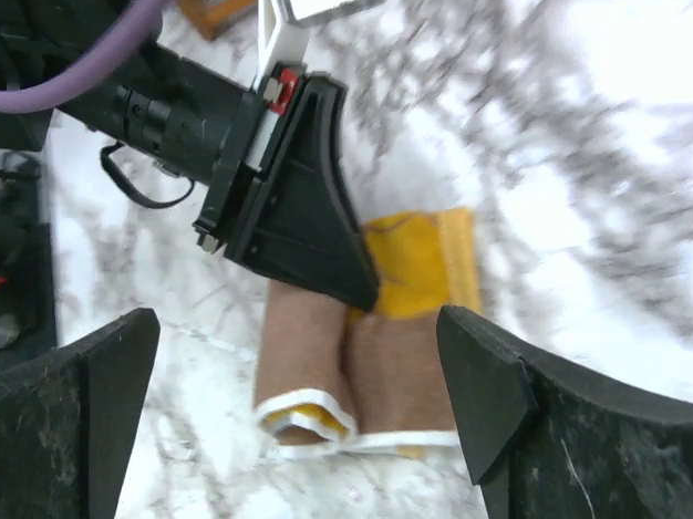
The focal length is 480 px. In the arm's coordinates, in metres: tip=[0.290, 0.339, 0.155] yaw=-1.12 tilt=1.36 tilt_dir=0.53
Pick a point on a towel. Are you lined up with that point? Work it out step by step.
Towel: pixel (350, 388)
Spot straight below the gripper: (389, 387)
Offset right in the picture ~ -0.018 m
Offset up in the picture ~ -0.001 m
Picture right, in the arm's axes = (cos(yaw), sin(yaw)) = (cos(-1.12), sin(-1.12)) = (0.436, -0.900)
Picture up, in the arm's axes = (-sin(yaw), cos(yaw)) = (0.900, 0.436)
Move = offset right * picture right + offset up * picture up = -0.018 * (0.436, -0.900) + (-0.001) * (0.900, 0.436) = (-0.009, 0.016) m
New position = tip + move = (0.290, 0.339) + (-0.009, 0.016) = (0.281, 0.355) m
Distance to move = sqrt((-0.009)**2 + 0.016**2) = 0.018 m
Lined up (within 0.02 m)? 0.018 < 0.02, so yes
